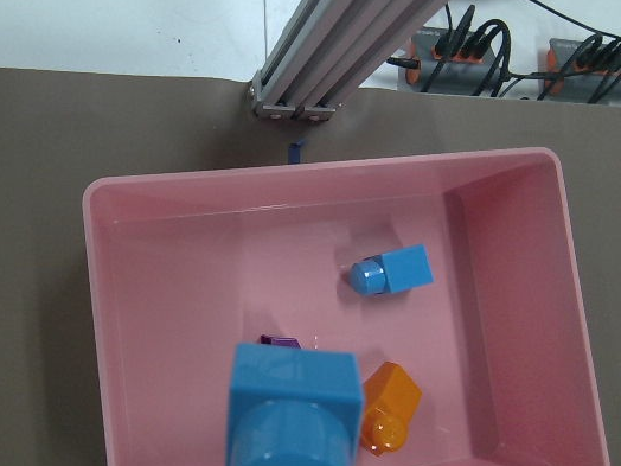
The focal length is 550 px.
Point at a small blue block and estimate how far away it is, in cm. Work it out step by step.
Position in the image: (398, 270)
Edges: (350, 283), (428, 262)
Span in pixels = sqrt((428 - 350)**2 + (283 - 262)**2) = 81 px
Physical span ~ 6.2 cm
Distance = focal length * physical span / span in pixels = 550 * 6.2 / 81 = 42.1 cm
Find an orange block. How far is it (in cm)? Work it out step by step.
Position in the image: (392, 395)
Edges: (371, 451), (400, 366)
Span in pixels = sqrt((400 - 371)**2 + (451 - 366)**2) = 90 px
Physical span ~ 7.0 cm
Distance = focal length * physical span / span in pixels = 550 * 7.0 / 90 = 42.8 cm
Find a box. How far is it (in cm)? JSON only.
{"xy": [209, 261], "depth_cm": 42.7}
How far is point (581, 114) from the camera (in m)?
0.518
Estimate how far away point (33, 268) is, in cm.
40.1
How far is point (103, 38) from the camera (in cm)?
54.1
